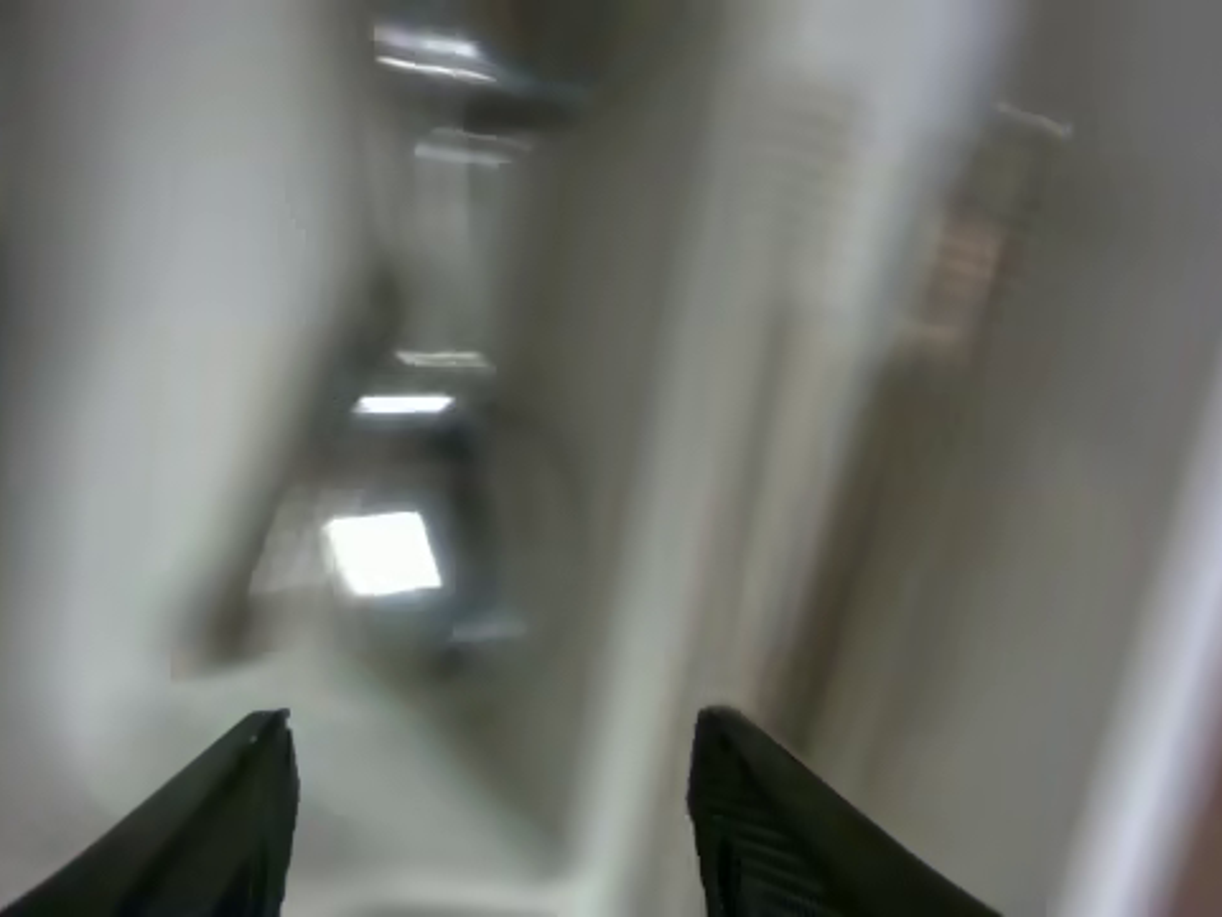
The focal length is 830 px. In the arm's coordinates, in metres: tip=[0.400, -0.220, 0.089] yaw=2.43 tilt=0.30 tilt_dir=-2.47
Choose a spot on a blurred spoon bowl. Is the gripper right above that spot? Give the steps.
Blurred spoon bowl: at (383, 551)
Spot straight below the gripper: (472, 546)
Error right in the picture ≈ -0.020 m
Error up in the picture ≈ 0.000 m
Picture right, in the arm's axes = (cos(yaw), sin(yaw)) = (cos(2.43), sin(2.43)) = (-0.757, 0.653)
Picture up, in the arm's axes = (-sin(yaw), cos(yaw)) = (-0.653, -0.757)
Move = error right · picture right + error up · picture up = -0.020 · (-0.757, 0.653) + 0.000 · (-0.653, -0.757) = (0.015, -0.013) m
Goal = tip + move = (0.400, -0.220) + (0.015, -0.013) = (0.415, -0.233) m
Distance to move = √(0.015² + (-0.013)²) = 0.01985 m
Lined up (within 0.02 m)? 0.01985 < 0.02, so yes
